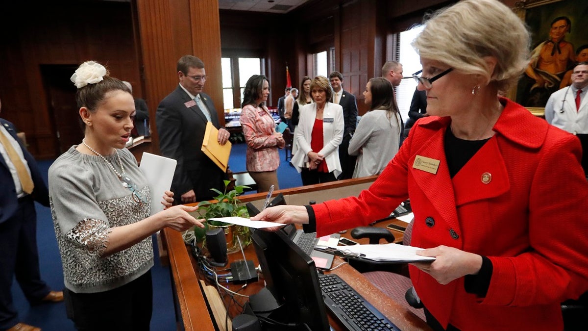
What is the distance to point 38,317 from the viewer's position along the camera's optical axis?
2.42 m

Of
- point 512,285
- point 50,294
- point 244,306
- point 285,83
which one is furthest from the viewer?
point 285,83

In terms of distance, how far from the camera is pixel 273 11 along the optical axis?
32.1ft

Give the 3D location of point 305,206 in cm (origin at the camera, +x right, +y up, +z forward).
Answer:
(4, -15, 119)

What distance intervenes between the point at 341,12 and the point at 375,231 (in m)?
7.38

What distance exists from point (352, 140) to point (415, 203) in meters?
2.05

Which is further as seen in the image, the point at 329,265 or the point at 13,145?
the point at 13,145

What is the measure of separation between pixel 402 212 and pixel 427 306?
53.6 inches

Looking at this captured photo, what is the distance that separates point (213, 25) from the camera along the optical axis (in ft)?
10.5

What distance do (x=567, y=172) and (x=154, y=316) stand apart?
256 cm

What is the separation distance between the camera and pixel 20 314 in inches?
96.9

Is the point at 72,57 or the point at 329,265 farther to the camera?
the point at 72,57

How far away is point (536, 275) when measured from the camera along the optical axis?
0.78 m

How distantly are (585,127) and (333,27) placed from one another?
613cm

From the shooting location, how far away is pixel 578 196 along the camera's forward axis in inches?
29.9

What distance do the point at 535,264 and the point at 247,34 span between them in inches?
414

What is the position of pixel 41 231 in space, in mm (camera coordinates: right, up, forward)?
(-3009, -789, 4023)

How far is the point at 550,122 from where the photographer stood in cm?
403

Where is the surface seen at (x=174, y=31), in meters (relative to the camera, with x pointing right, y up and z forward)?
(-1.10, 1.23, 3.09)

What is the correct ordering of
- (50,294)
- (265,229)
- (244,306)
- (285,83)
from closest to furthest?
(265,229) → (244,306) → (50,294) → (285,83)

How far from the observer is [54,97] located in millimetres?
8398

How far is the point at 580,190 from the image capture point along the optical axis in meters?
0.76

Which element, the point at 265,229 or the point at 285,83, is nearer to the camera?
the point at 265,229
